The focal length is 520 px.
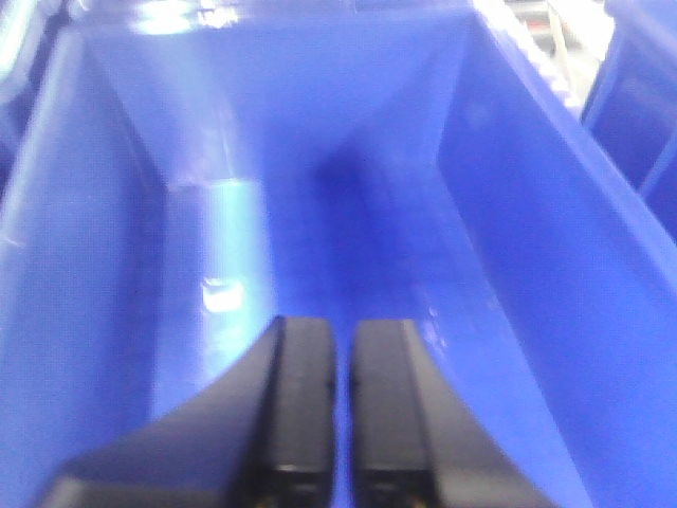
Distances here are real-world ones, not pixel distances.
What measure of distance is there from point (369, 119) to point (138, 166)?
0.221 metres

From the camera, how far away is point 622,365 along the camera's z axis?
30.3 cm

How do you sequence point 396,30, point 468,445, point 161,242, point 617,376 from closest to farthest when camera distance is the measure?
point 468,445, point 617,376, point 396,30, point 161,242

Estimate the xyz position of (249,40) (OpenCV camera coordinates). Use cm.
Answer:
(-6.4, -15.7, 43.5)

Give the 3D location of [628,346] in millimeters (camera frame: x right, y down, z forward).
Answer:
(170, 65, 296)

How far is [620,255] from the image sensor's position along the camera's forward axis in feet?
0.968

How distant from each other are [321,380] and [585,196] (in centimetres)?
28.2

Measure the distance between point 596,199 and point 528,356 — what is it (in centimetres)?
14.6

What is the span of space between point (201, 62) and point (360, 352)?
395 mm

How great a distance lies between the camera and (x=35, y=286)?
26.9cm

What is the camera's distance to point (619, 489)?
315mm

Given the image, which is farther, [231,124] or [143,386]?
[231,124]

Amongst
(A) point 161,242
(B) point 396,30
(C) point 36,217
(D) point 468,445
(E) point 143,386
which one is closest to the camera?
(D) point 468,445

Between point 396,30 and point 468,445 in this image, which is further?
point 396,30

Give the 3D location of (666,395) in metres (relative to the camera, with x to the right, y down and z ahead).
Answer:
(0.176, 0.085, 0.271)

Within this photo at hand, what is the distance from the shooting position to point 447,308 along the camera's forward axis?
0.439 meters

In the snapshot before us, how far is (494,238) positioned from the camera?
0.442 m

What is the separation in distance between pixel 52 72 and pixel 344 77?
0.767 feet

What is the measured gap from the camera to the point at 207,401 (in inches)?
3.23

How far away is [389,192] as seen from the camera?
533 millimetres

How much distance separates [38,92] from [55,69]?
0.80 inches

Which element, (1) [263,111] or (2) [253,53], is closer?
(2) [253,53]

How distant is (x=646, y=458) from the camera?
290mm
